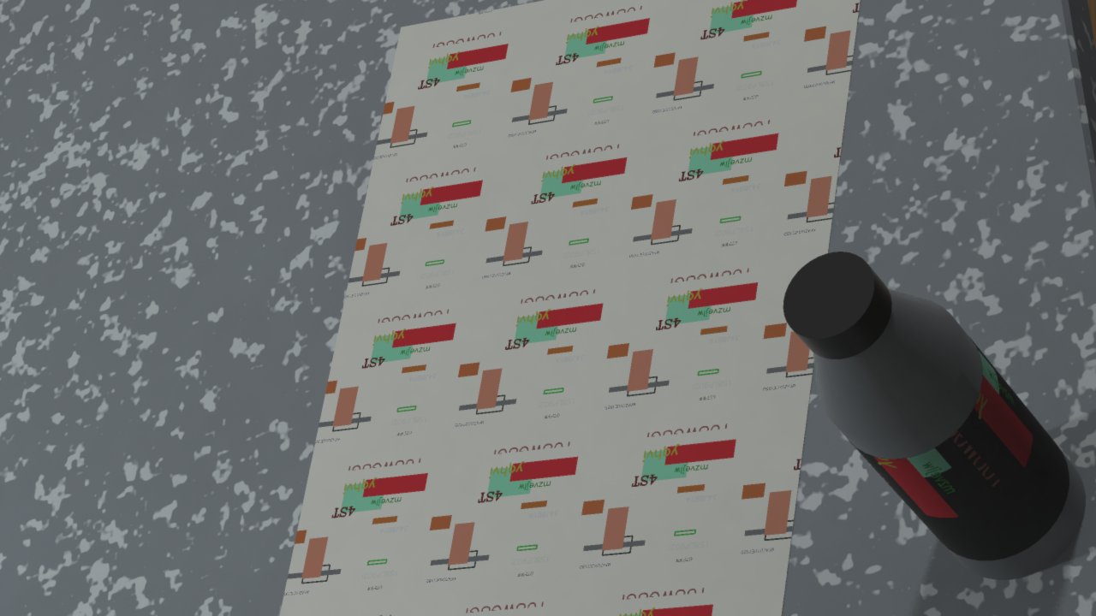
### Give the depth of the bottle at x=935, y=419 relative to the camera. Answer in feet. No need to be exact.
3

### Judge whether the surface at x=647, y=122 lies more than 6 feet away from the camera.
no

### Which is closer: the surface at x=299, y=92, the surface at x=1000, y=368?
surface at x=1000, y=368

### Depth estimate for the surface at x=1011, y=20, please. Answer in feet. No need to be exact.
4

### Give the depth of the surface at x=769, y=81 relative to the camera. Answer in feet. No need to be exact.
4

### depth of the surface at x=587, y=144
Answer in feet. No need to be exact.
4

